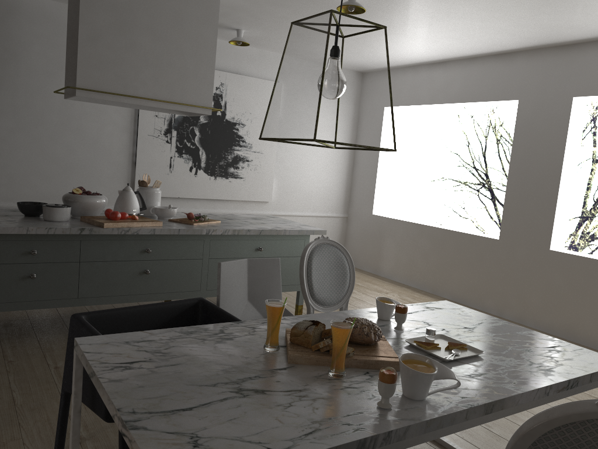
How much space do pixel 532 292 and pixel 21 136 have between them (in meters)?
4.59

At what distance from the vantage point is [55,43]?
4469mm

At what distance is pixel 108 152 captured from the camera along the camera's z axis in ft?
15.9

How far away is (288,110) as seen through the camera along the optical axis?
4.98 ft

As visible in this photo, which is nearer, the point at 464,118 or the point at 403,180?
the point at 464,118

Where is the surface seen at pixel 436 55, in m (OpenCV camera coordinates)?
(1.35, -1.65, 5.08)

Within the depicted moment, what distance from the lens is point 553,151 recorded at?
14.2 ft

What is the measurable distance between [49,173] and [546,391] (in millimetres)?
4323

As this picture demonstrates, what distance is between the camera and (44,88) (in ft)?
14.7

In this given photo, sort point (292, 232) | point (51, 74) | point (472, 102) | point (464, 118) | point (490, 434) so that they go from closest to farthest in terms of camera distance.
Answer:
point (490, 434) < point (292, 232) < point (51, 74) < point (472, 102) < point (464, 118)

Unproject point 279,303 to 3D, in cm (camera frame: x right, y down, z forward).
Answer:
(-7, 26, 172)

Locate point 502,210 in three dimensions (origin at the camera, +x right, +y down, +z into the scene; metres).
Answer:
(2.04, -0.14, 5.19)

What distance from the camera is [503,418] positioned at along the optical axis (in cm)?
268

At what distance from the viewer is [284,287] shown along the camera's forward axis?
154 inches

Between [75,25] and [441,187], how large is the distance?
406cm

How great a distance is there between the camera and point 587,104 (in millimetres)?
4510

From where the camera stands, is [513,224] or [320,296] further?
[513,224]

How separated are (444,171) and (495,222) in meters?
0.87

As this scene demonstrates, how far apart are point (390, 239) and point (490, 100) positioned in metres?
1.86

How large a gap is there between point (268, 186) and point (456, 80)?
7.41ft

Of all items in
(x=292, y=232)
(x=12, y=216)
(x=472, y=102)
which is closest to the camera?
(x=12, y=216)

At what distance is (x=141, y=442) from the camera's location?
1.11 metres

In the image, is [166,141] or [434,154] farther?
[434,154]
